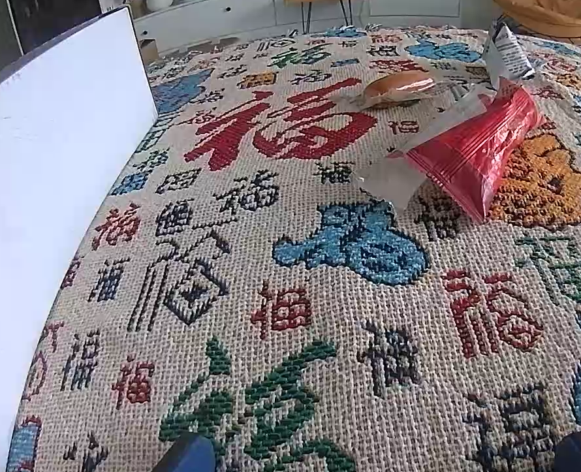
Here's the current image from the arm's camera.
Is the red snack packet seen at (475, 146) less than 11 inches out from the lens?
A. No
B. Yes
B.

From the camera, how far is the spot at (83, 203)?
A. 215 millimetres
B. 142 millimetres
A.

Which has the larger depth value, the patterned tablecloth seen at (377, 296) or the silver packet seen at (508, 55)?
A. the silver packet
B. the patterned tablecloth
A.

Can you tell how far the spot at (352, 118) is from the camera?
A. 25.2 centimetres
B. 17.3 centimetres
A.

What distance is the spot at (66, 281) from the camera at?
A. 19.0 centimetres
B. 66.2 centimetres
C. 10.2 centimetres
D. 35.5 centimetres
A.

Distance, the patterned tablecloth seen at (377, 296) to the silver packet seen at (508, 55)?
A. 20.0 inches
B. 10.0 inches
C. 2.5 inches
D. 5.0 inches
B.

